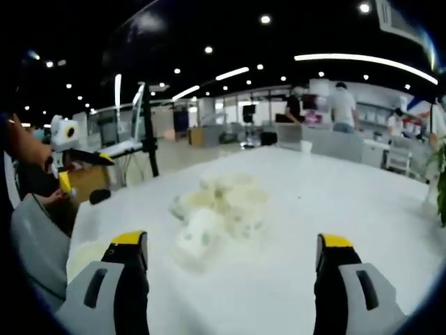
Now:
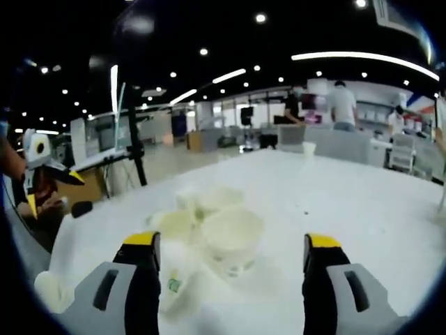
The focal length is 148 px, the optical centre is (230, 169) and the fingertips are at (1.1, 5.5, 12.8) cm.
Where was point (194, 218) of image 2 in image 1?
[214, 198]
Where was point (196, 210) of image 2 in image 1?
[216, 191]
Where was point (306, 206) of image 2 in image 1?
[306, 198]
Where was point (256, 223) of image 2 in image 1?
[264, 208]
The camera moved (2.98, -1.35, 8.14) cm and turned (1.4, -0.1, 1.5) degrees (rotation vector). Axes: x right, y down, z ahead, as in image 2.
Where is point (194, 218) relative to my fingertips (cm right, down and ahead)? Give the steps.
Match in image 1: (214, 198)
Lens distortion: too large to triangulate
Depth ≈ 23.2 cm
Right of the camera ≈ -5.9 cm
Down from the camera ≈ 8.1 cm
From the fingertips = (right, down, depth) − fingertips = (-5.9, 8.1, 23.2) − (1.1, 5.5, 12.8) = (-7.0, 2.6, 10.4) cm
If I closed now, would that point be between the fingertips? no
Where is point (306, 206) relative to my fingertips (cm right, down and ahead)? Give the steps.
Match in image 1: (306, 198)
Lens distortion: too large to triangulate
Depth ≈ 32.0 cm
Right of the camera ≈ 18.7 cm
Down from the camera ≈ 8.9 cm
From the fingertips = (right, down, depth) − fingertips = (18.7, 8.9, 32.0) − (1.1, 5.5, 12.8) = (17.6, 3.4, 19.2) cm
If I closed now, would that point be between the fingertips? no
